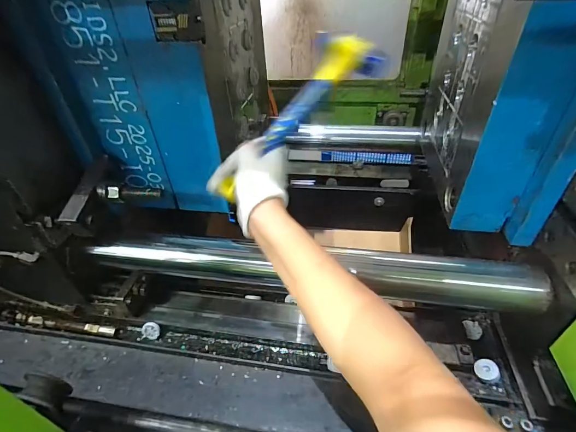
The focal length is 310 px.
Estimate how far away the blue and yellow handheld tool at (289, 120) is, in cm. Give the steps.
Edge pixels: (216, 190), (375, 47)
Real size parallel to the image plane ≈ 27.0 cm
Size in the image = √((375 - 216)² + (190 - 47)²) = 214 px
Distance from the camera = focal length × real size / size in the image = 310 × 27.0 / 214 = 39.1 cm
